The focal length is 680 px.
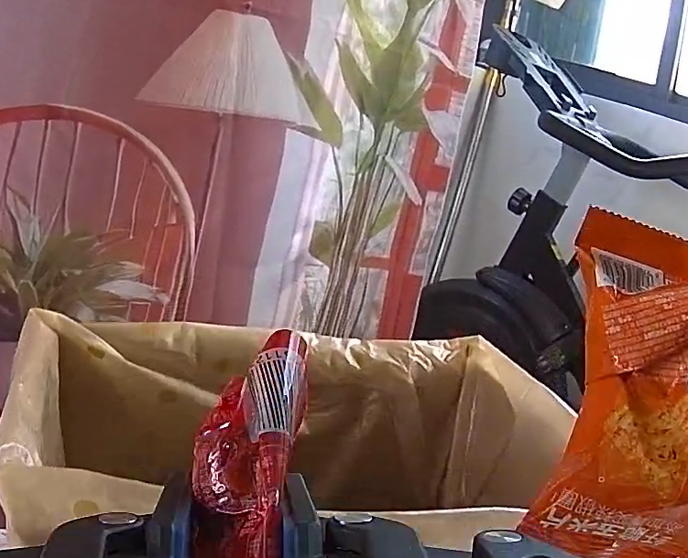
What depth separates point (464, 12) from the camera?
1027mm

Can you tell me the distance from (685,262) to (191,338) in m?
0.293

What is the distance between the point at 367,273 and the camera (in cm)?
107.7

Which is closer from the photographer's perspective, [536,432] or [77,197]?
[536,432]

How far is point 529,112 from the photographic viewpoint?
159.9 centimetres

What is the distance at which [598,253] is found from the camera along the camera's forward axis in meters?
0.222

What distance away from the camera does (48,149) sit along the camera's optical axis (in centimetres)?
62.3

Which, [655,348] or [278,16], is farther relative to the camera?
[278,16]

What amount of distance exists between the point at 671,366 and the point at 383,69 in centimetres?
80.9

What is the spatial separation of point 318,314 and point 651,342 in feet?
2.731

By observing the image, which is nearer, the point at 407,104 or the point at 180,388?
the point at 180,388

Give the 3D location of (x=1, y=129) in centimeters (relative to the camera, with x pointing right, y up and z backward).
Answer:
(-31.7, 14.7, -57.8)

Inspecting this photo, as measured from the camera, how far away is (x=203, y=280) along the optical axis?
83.7 centimetres

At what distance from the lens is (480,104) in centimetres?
165.1

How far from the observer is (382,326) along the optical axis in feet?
3.776

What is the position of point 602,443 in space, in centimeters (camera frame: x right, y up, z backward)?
(8.8, -5.2, -21.2)

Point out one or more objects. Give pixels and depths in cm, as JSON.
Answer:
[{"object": "red packet", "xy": [249, 467], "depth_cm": 13.1}, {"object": "lined box", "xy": [80, 431], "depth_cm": 39.5}]

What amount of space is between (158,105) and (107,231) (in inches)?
5.84
